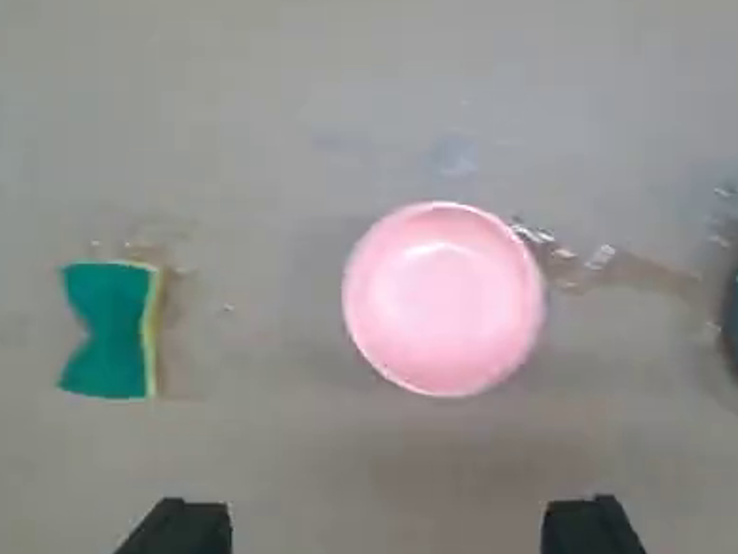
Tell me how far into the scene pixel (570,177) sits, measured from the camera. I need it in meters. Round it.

0.54 m

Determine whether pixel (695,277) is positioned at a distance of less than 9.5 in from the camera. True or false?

False

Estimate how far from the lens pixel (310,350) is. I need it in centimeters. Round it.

58 cm

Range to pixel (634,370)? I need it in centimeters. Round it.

55 cm

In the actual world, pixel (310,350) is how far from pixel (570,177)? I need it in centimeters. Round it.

24 cm

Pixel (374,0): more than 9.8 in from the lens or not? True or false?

True

